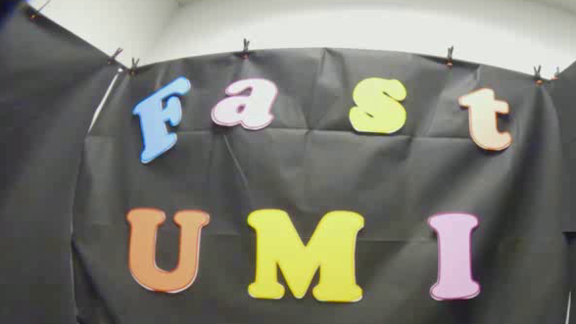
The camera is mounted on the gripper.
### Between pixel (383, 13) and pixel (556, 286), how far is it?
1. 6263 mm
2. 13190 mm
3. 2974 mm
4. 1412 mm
4.

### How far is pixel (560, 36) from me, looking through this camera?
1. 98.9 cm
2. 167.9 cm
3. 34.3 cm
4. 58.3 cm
1.

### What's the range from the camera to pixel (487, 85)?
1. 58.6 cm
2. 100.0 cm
2.

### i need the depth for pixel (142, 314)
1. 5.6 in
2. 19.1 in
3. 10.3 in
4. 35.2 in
4.

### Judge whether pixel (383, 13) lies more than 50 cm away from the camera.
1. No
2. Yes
2.

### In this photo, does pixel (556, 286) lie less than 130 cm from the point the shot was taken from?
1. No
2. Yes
2.

